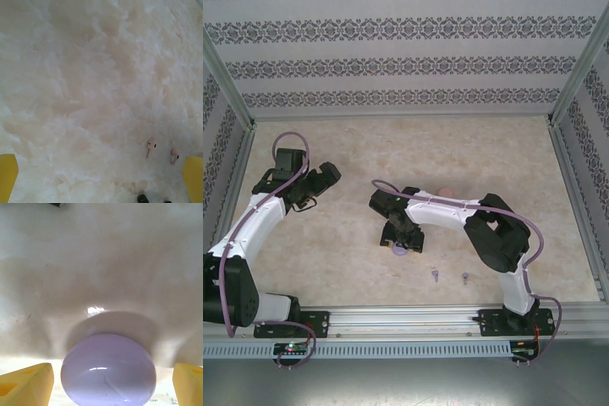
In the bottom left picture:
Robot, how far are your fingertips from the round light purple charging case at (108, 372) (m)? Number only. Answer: 0.018
